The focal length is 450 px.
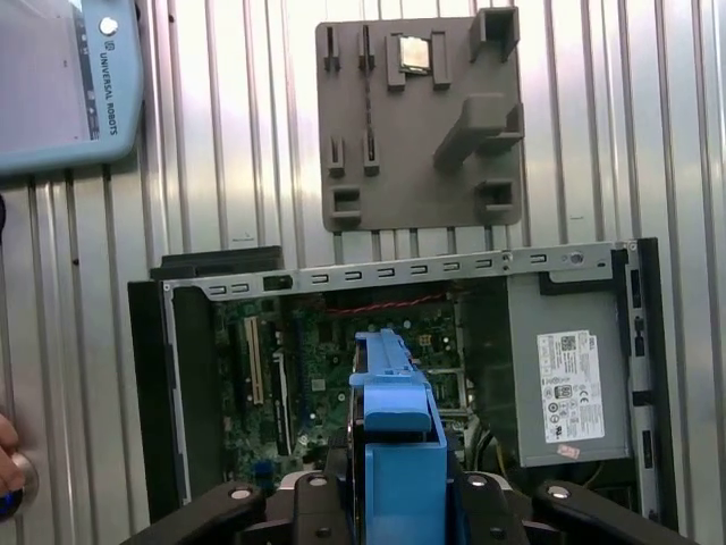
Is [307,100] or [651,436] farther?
[307,100]

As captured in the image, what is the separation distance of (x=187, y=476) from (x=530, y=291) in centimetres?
26.9

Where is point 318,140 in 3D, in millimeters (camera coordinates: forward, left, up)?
(474, 44, 145)

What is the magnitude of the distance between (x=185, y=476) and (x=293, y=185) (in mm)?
294

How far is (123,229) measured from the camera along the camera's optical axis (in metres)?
0.473

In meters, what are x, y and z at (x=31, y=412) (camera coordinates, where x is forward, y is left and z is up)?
(0.473, 0.350, -0.144)

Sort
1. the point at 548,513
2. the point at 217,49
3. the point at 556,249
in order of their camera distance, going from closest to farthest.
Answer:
the point at 548,513
the point at 556,249
the point at 217,49

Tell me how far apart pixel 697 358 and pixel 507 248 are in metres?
0.239

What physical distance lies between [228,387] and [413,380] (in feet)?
1.160

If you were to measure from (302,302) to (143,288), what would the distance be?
0.180m

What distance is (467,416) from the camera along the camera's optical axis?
45.5 cm

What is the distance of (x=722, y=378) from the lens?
48.2cm

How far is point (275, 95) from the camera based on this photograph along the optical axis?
474 mm

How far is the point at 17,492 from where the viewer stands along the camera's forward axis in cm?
45.0

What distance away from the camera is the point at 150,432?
29.9 centimetres

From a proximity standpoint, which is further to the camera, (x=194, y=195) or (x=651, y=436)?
(x=194, y=195)

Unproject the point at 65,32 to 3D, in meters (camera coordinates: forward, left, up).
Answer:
(0.437, 0.290, 0.241)

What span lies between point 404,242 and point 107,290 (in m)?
0.319

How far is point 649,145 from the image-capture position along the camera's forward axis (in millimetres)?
479

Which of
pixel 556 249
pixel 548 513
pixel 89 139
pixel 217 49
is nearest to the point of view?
pixel 548 513

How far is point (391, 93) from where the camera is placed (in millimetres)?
468

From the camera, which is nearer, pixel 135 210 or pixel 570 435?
pixel 570 435

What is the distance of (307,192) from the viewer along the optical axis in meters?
0.475
